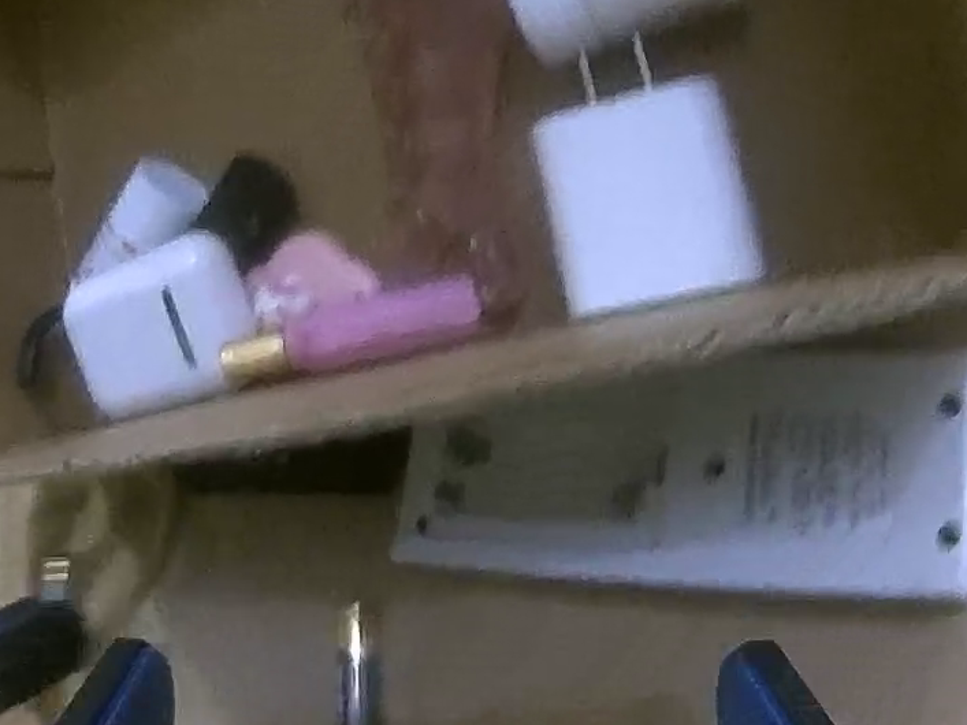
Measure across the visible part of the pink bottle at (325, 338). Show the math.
Physical size ≈ 6.2 cm
Opposite edges: (222, 360), (480, 306)
Size in pixels = √((480 − 222)² + (360 − 306)²) = 264 px
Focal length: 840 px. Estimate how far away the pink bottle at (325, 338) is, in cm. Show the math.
Distance = focal length × physical size ÷ size in pixels = 840 × 6.2 ÷ 264 = 19.7 cm
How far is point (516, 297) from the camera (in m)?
0.189
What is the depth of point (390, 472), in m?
0.199
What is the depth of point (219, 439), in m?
0.124
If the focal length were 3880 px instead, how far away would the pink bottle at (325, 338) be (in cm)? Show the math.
Distance = focal length × physical size ÷ size in pixels = 3880 × 6.2 ÷ 264 = 91.1 cm
